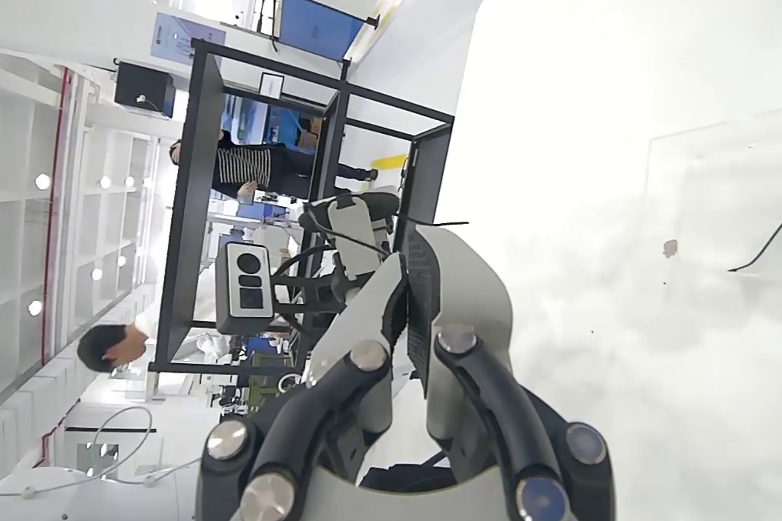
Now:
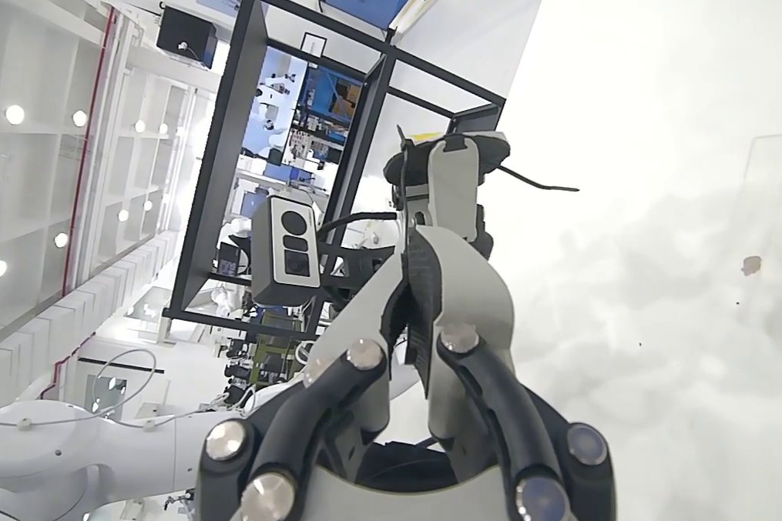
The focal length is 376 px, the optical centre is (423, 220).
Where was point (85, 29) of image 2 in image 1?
[40, 92]
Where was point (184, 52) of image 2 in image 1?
[143, 105]
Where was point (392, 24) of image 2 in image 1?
[346, 55]
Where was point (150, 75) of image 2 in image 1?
[111, 130]
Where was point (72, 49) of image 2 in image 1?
[28, 114]
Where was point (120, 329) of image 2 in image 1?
[106, 392]
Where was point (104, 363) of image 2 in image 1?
[94, 429]
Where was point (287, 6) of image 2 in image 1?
[240, 56]
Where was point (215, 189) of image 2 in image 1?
[188, 236]
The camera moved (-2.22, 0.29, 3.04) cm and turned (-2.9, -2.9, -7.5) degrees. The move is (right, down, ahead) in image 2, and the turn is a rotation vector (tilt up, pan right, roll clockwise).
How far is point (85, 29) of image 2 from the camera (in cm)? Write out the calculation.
Match in image 1: (40, 92)
Lens distortion: too large to triangulate
Estimated depth ≈ 320.3 cm
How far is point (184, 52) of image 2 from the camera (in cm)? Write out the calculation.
Match in image 1: (143, 105)
Lens distortion: too large to triangulate
Estimated depth ≈ 273.9 cm
